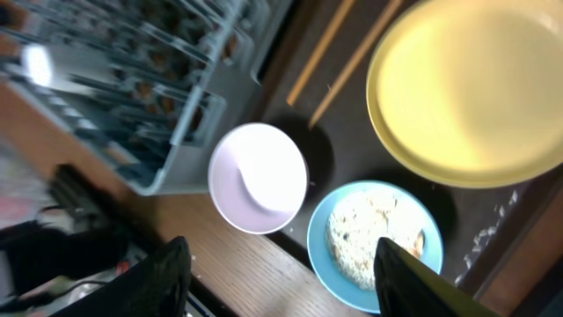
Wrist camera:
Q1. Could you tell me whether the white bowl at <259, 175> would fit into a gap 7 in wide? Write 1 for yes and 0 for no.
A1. 1

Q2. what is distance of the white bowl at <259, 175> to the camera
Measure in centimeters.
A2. Roughly 35.3 cm.

